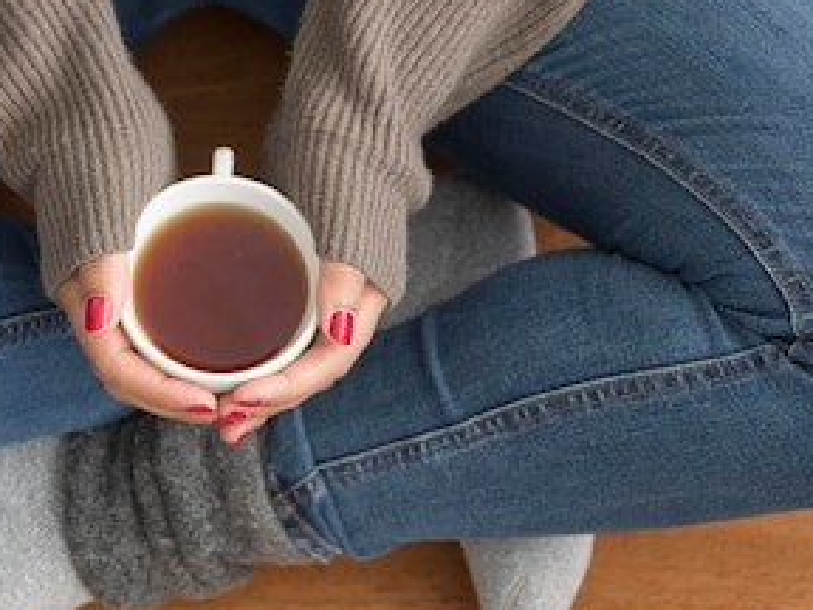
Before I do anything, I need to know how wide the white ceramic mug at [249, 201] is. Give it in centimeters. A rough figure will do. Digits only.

9

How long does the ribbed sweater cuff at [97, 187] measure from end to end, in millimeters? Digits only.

100

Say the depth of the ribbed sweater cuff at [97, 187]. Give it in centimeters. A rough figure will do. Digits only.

115

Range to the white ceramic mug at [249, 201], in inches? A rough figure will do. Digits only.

44

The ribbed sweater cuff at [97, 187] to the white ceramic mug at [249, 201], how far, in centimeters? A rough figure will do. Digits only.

8

